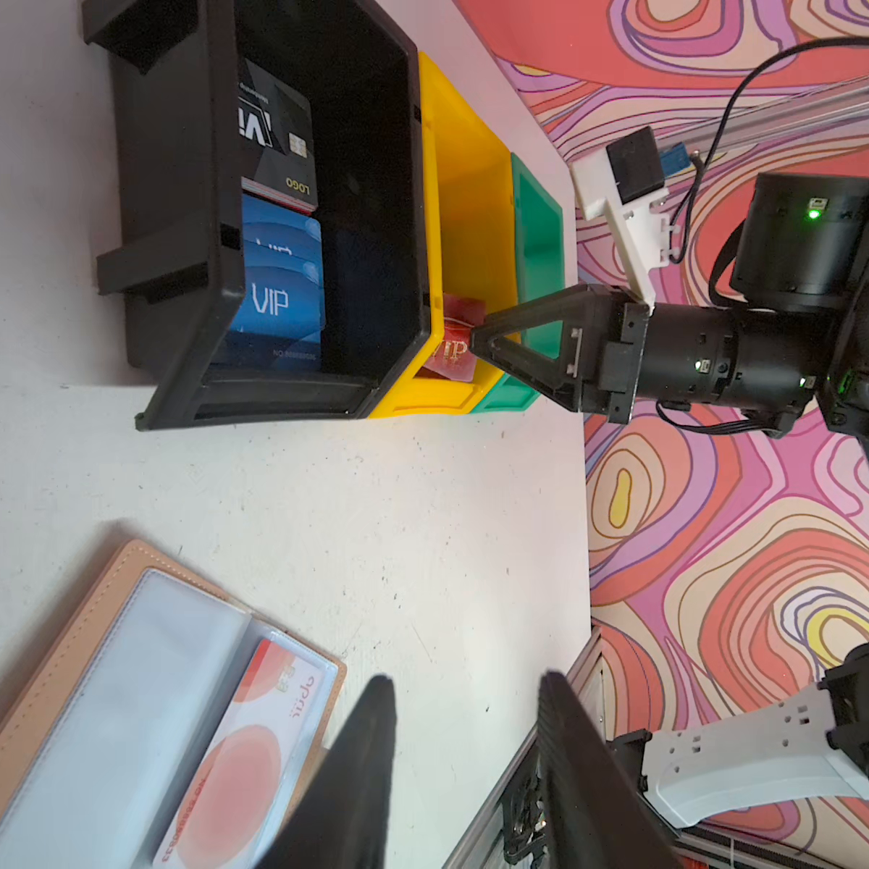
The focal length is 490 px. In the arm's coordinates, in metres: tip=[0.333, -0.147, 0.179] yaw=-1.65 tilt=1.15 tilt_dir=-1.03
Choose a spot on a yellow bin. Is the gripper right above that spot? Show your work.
Yellow bin: at (470, 215)
Spot straight below the gripper: (52, 604)
Gap right in the picture ≈ 0.224 m
Gap up in the picture ≈ 0.225 m
Picture right, in the arm's axes = (cos(yaw), sin(yaw)) = (cos(-1.65), sin(-1.65)) = (-0.079, -0.997)
Picture up, in the arm's axes = (-sin(yaw), cos(yaw)) = (0.997, -0.079)
Move = gap right · picture right + gap up · picture up = 0.224 · (-0.079, -0.997) + 0.225 · (0.997, -0.079) = (0.207, -0.241) m
New position = tip + move = (0.333, -0.147) + (0.207, -0.241) = (0.540, -0.388) m
Distance to move = √(0.207² + (-0.241)²) = 0.318 m
Lined up (within 0.02 m)? 0.318 ≥ 0.02, so no
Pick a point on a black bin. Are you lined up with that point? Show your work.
Black bin: at (329, 46)
Spot straight below the gripper: (52, 604)
Gap right in the picture ≈ 0.074 m
Gap up in the picture ≈ 0.236 m
Picture right, in the arm's axes = (cos(yaw), sin(yaw)) = (cos(-1.65), sin(-1.65)) = (-0.079, -0.997)
Picture up, in the arm's axes = (-sin(yaw), cos(yaw)) = (0.997, -0.079)
Move = gap right · picture right + gap up · picture up = 0.074 · (-0.079, -0.997) + 0.236 · (0.997, -0.079) = (0.229, -0.092) m
New position = tip + move = (0.333, -0.147) + (0.229, -0.092) = (0.562, -0.239) m
Distance to move = √(0.229² + (-0.092)²) = 0.247 m
Lined up (within 0.02 m)? 0.247 ≥ 0.02, so no
